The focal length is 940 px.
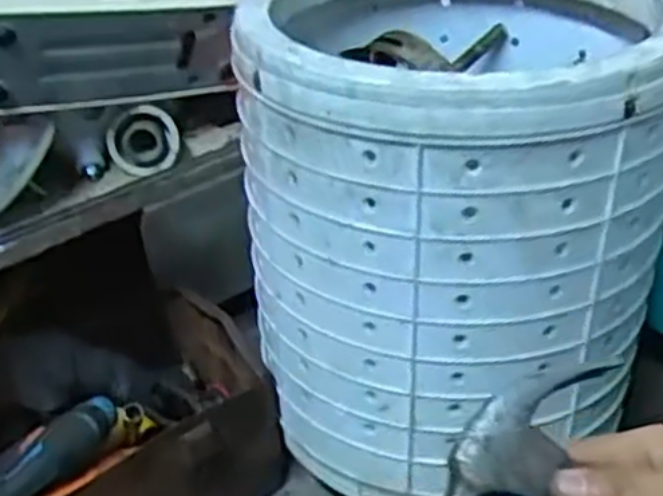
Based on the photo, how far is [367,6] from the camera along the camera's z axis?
0.715 metres

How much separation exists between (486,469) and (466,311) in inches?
7.33

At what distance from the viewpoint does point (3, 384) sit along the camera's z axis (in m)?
0.632

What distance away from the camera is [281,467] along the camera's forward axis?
0.739 m

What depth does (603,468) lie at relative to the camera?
0.372 meters

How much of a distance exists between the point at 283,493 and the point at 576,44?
413mm

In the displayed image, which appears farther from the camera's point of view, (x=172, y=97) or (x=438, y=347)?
(x=172, y=97)

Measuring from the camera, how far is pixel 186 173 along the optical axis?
768 mm

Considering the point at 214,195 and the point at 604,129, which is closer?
the point at 604,129

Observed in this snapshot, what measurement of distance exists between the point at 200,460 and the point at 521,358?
235 millimetres

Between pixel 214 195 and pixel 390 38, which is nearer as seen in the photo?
pixel 390 38

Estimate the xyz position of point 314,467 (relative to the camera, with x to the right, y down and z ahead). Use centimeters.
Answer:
(-1.3, 16.1, 68.2)

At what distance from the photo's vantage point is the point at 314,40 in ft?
2.329

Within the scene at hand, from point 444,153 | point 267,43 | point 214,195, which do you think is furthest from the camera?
point 214,195

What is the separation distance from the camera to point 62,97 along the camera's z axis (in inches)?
28.55

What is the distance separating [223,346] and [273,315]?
0.083 m

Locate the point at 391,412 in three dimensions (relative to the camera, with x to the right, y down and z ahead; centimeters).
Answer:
(3.9, 10.6, 60.7)

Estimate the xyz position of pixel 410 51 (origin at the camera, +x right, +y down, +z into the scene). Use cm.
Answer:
(5.5, -13.7, 66.6)

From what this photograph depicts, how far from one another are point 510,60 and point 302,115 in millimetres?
288

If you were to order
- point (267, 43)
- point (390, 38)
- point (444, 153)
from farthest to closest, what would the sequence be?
point (390, 38) > point (267, 43) > point (444, 153)

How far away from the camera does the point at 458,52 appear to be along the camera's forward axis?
0.757 m

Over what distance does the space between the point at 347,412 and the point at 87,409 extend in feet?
0.568

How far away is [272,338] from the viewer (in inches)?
26.13
